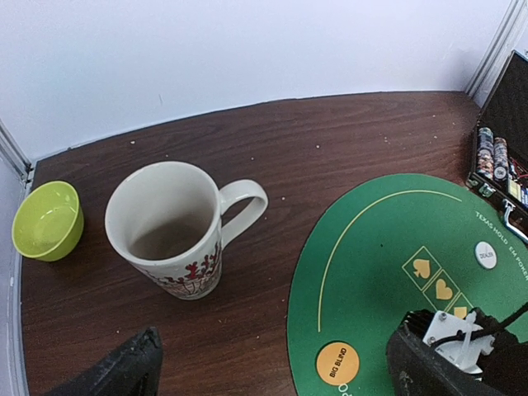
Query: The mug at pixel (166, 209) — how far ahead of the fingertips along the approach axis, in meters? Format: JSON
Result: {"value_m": 0.163}
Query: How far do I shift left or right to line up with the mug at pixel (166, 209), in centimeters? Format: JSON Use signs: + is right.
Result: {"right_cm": -10.5}
